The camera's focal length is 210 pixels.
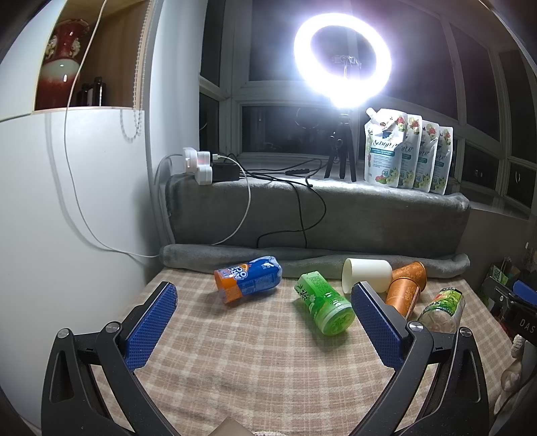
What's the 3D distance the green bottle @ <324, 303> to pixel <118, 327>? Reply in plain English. 0.294 meters or so.
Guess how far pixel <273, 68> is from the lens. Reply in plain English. The camera is 0.935 meters from pixel <273, 68>.
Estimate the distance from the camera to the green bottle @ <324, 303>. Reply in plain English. The camera is 0.299 meters from the green bottle @ <324, 303>.
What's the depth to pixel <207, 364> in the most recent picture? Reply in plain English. Close to 0.245 meters.
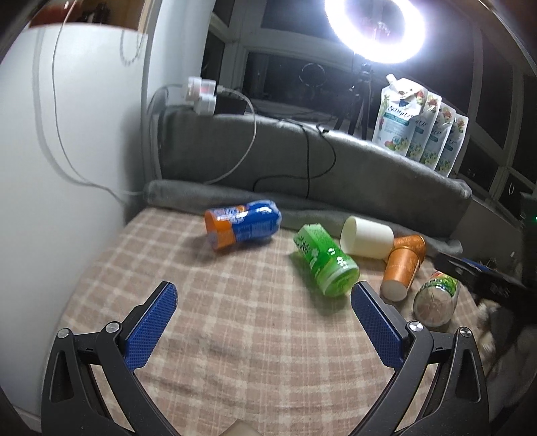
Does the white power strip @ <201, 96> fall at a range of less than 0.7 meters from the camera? Yes
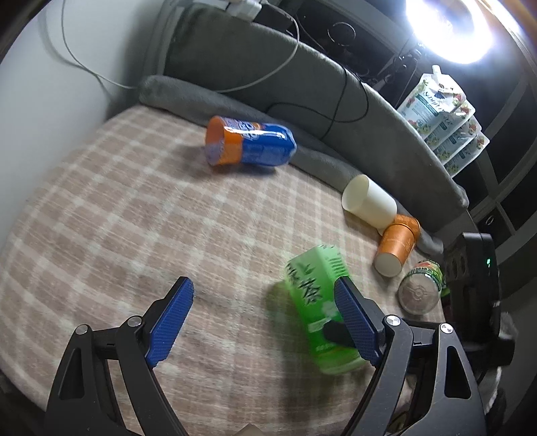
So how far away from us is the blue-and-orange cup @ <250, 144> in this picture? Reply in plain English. It's about 0.247 meters away.
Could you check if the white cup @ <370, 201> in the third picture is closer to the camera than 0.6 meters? Yes
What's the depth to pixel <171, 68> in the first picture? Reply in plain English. Its depth is about 0.434 meters.
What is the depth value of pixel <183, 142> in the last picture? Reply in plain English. About 0.266 meters.
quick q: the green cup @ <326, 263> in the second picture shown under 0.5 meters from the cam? Yes
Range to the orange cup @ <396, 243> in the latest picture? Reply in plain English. I'd say 0.292 meters.
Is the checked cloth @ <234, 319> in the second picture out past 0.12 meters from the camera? Yes
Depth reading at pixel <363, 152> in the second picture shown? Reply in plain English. Somewhere near 0.363 meters.
